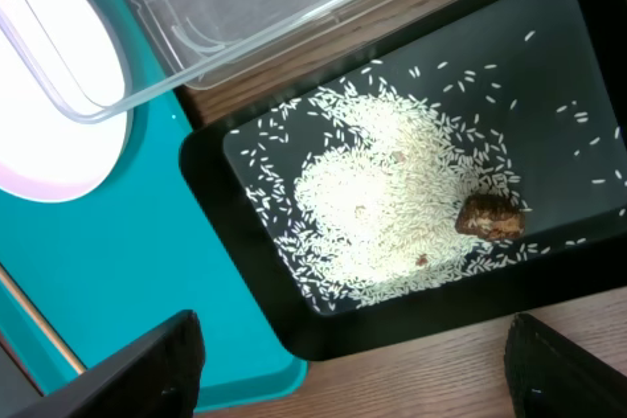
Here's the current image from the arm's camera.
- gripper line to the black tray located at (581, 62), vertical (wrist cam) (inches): up: 1.2
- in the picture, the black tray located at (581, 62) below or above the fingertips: above
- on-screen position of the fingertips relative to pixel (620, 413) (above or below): above
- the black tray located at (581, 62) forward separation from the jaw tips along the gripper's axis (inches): 7.1
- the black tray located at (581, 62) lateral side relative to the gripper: right
